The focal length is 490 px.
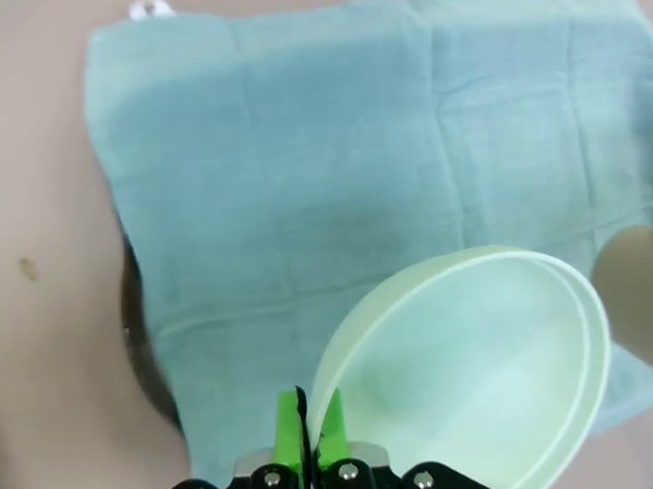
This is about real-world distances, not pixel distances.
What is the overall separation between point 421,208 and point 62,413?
0.846 feet

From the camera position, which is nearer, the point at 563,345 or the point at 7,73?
the point at 563,345

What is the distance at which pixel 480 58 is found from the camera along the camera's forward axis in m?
0.290

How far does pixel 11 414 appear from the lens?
0.250 metres

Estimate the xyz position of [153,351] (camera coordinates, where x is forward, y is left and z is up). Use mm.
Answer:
(273, 102, -64)

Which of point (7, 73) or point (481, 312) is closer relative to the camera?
point (481, 312)

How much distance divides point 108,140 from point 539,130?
274 mm

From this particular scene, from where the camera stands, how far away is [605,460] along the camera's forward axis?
415 mm

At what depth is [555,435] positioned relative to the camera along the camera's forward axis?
176 mm

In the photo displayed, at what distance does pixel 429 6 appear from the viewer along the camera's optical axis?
0.932ft

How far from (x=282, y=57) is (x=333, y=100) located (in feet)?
0.126

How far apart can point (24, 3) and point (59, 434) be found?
0.271 metres

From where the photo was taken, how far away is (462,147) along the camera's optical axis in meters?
0.299

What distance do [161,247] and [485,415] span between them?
188 millimetres

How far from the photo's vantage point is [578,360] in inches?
6.72

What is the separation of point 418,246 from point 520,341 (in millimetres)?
130

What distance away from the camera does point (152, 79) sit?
0.242m

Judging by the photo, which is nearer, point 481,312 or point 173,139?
point 481,312

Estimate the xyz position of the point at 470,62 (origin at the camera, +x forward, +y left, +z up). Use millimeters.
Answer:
(289, -94, 115)

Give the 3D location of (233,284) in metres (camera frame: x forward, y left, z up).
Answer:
(0.274, 0.053, -0.023)

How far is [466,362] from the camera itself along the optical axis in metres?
0.173
